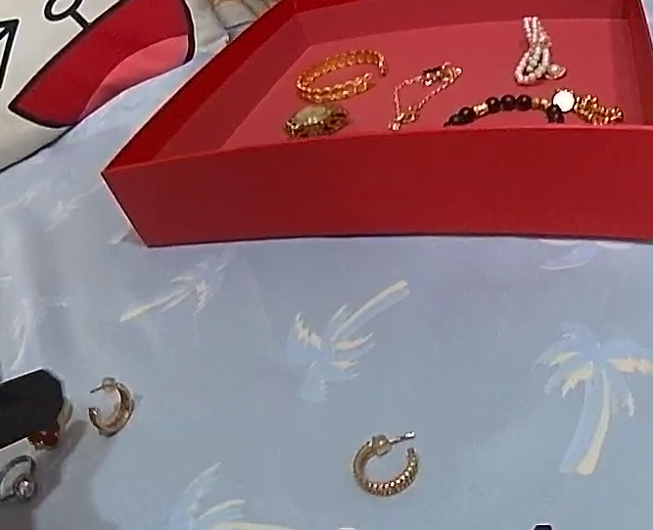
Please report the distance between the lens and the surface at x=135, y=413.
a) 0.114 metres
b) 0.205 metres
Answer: b) 0.205 metres
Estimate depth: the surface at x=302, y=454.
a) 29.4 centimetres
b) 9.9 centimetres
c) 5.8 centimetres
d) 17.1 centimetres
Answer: d) 17.1 centimetres
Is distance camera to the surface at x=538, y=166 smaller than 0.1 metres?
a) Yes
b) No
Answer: b) No
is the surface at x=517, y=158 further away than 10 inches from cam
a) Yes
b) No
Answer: b) No
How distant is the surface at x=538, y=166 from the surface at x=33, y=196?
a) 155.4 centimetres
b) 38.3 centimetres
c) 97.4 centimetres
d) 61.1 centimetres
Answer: b) 38.3 centimetres
